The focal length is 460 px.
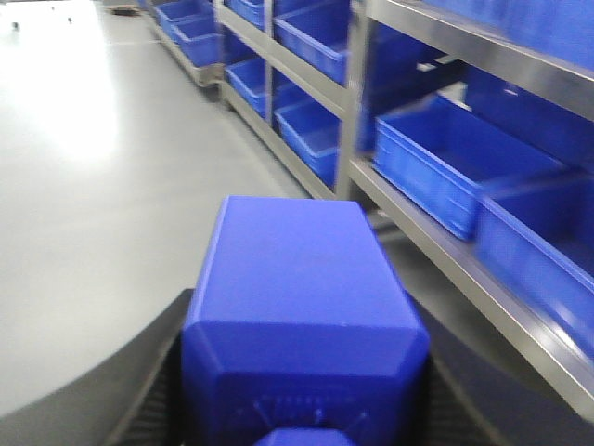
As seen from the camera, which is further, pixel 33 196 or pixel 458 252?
pixel 33 196

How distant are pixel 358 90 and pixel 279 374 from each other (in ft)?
4.485

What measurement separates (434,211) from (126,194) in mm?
1339

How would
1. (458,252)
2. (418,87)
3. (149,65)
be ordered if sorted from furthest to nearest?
(149,65) > (418,87) > (458,252)

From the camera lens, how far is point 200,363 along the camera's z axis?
0.086 m

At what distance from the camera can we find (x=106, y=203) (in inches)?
76.03

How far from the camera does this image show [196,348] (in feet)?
0.285

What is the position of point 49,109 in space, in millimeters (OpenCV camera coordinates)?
(-1412, -562, 2646)

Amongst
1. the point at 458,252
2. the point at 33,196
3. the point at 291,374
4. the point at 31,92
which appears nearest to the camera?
the point at 291,374

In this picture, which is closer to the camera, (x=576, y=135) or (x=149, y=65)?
(x=576, y=135)

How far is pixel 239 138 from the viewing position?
2447 mm

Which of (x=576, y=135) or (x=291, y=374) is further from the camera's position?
(x=576, y=135)

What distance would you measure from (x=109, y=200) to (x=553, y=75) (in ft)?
5.583

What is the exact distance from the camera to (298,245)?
115mm

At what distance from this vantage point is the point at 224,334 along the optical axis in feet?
0.285

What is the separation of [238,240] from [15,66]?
12.291 feet

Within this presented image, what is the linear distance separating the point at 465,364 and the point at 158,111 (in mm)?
2785

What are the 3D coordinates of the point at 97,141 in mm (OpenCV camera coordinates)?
(-1016, -337, 2362)

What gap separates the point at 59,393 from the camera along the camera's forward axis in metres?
0.078

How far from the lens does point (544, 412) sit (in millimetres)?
72

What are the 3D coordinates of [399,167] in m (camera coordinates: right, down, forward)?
(0.301, -0.117, 1.347)

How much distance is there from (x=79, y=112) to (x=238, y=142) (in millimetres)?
977

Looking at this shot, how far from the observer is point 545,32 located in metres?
0.856
